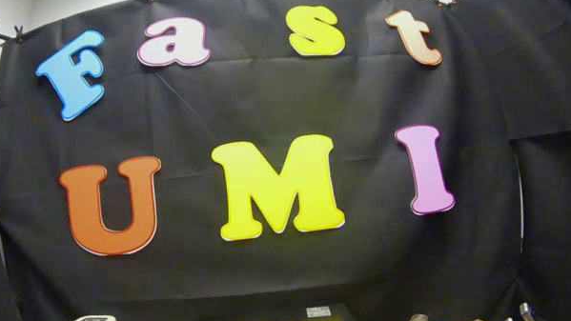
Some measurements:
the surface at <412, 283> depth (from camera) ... 73.7 cm
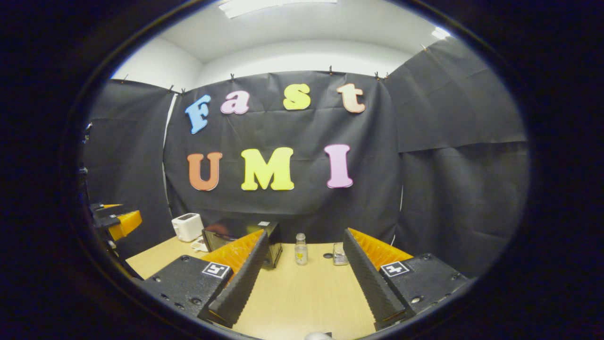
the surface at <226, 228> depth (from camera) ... 63.6 cm
